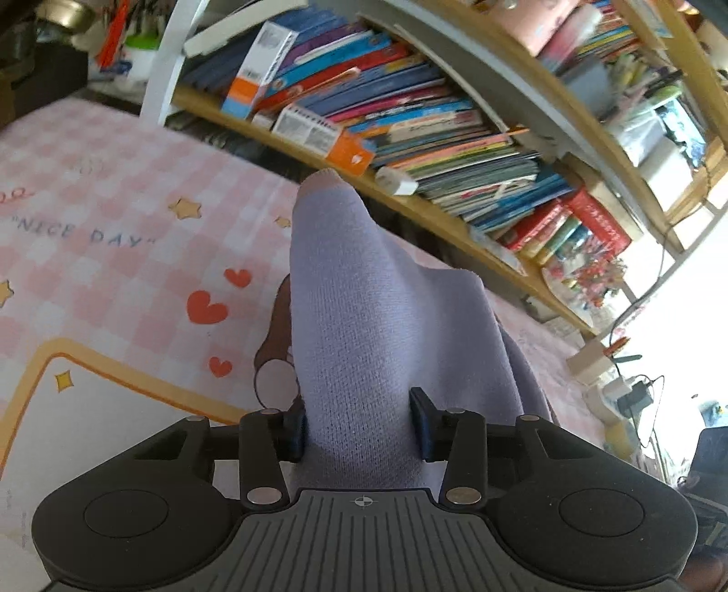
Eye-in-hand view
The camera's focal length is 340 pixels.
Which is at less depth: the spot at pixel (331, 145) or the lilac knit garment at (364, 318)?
lilac knit garment at (364, 318)
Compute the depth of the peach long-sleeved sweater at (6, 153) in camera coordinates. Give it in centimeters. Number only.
not in frame
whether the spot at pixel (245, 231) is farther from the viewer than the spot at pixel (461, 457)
yes
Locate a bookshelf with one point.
(455, 136)
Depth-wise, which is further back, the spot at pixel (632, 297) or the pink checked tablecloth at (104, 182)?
spot at pixel (632, 297)
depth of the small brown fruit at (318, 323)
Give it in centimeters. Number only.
not in this picture
